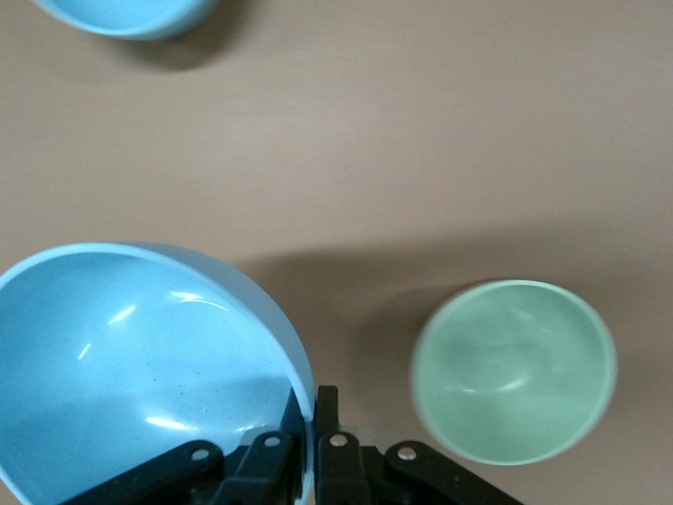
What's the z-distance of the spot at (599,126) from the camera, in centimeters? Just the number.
29.6
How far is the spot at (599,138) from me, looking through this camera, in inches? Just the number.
11.7
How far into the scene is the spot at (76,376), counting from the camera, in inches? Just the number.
6.8
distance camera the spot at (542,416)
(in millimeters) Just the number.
302
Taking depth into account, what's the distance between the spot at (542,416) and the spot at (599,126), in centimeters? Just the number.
21.8
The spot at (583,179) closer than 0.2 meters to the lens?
no
